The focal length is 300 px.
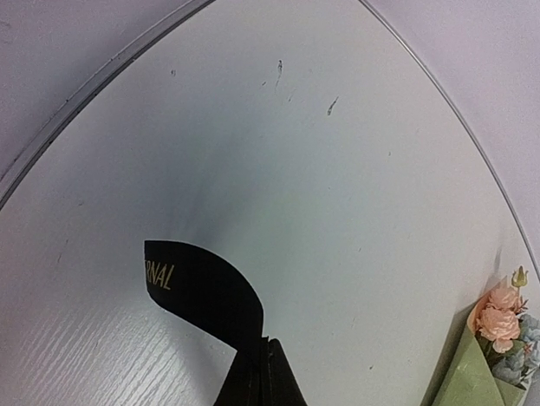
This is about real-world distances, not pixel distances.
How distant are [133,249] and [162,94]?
0.116 m

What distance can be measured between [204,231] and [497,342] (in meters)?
0.415

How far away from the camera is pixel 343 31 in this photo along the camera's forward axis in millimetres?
296

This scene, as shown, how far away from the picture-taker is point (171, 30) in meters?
0.211

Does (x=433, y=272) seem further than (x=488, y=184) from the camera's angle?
No

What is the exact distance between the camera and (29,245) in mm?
152

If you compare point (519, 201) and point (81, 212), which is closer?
point (81, 212)

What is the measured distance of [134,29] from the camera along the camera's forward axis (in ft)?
0.652

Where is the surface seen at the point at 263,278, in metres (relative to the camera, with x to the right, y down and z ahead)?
(-0.004, 0.057, 0.218)

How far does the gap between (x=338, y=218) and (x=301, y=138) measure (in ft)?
0.250

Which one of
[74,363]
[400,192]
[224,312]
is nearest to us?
[224,312]

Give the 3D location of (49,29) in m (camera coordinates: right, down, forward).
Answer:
(-0.148, -0.117, 0.136)

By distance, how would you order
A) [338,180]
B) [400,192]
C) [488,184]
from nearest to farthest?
[338,180]
[400,192]
[488,184]

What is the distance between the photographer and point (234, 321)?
9.2 cm

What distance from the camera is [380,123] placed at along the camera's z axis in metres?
0.295

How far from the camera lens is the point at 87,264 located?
0.168 meters

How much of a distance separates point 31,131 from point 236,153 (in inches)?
6.25

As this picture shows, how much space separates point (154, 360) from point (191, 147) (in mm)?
156

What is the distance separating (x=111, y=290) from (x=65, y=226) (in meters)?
0.053

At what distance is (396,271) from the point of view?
27.7cm

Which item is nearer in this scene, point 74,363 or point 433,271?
point 74,363

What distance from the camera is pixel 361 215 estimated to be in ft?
0.868

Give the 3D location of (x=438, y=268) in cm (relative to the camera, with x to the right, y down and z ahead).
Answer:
(20.1, 7.8, 30.9)
